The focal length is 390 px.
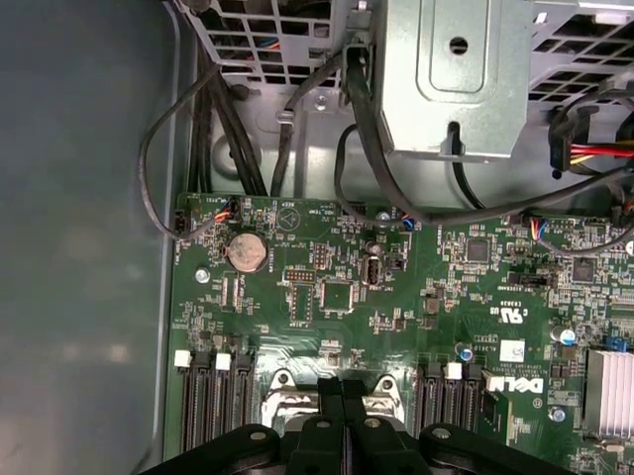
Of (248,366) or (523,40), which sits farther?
(248,366)

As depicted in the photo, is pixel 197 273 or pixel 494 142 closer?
pixel 494 142

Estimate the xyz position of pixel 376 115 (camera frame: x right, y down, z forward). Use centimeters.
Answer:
(2.0, -4.3, 13.3)

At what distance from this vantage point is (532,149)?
22.3cm

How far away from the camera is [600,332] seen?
0.210 metres

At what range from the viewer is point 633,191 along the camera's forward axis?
0.209 metres

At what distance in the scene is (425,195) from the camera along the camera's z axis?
8.76 inches

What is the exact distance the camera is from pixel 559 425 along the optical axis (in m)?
0.210

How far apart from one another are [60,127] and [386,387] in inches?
7.30

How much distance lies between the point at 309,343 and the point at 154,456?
0.099 metres

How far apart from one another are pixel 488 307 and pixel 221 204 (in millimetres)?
154

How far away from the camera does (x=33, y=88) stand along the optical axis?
106 mm

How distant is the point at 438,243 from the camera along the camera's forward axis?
0.688 ft

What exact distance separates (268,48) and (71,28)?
0.079 metres

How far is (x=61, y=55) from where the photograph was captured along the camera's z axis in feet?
0.385

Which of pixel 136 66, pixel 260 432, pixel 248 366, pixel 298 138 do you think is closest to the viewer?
pixel 260 432

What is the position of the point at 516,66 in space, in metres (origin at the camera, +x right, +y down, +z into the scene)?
(0.066, -0.058, 0.127)

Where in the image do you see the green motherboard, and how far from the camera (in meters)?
(327, 296), 0.210 meters
